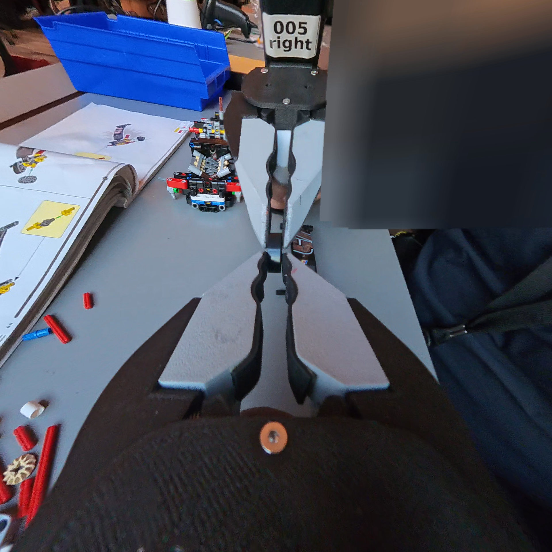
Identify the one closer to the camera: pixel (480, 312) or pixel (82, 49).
Pixel (480, 312).

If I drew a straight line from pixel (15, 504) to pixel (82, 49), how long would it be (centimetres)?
~65.5 centimeters.

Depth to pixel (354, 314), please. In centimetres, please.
~8.7 centimeters.

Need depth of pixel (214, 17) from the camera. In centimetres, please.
~72.3 centimeters.

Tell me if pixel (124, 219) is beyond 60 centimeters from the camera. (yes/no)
No.

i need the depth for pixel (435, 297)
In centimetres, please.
~25.8 centimeters.

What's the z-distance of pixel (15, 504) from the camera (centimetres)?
~11.9 centimeters.

